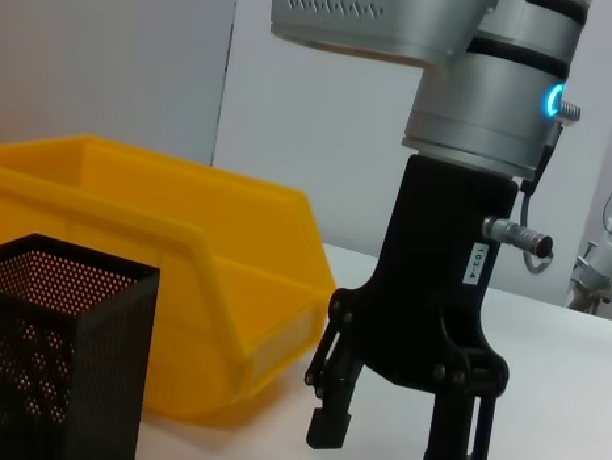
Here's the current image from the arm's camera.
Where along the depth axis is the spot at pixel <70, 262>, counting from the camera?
38.5 cm from the camera.
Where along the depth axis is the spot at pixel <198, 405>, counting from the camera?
44.1 cm from the camera.
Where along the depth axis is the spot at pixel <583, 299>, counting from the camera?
203.9 cm from the camera.
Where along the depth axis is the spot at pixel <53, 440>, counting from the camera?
32.4 cm from the camera.
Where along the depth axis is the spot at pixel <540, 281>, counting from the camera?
82.6 cm from the camera.
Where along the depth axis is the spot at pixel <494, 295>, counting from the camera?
79.0 cm from the camera.
